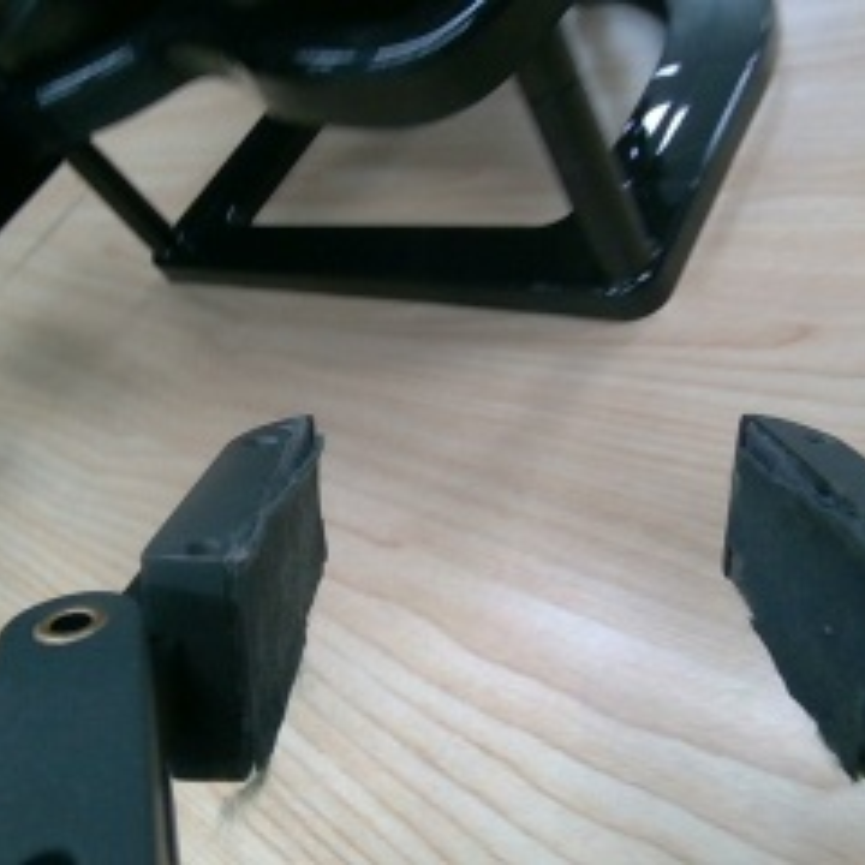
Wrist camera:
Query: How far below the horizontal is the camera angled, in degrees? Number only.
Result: 44
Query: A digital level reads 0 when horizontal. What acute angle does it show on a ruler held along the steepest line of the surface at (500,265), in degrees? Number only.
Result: 3
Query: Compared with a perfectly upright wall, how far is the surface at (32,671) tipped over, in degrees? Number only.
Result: 51
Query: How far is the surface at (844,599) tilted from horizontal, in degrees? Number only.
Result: 64
